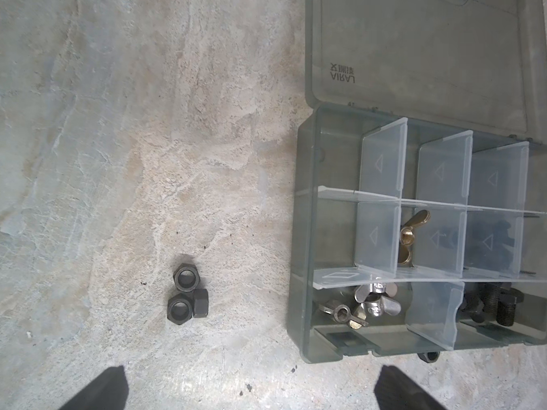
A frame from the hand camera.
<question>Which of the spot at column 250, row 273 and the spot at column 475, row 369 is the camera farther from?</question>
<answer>The spot at column 475, row 369</answer>
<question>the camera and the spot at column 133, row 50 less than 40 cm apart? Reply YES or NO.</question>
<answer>YES</answer>
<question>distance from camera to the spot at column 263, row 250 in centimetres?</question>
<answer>25.4 cm</answer>
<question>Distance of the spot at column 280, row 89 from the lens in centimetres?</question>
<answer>26.6 cm</answer>
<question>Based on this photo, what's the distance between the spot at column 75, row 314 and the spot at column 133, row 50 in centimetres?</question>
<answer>20.4 cm</answer>
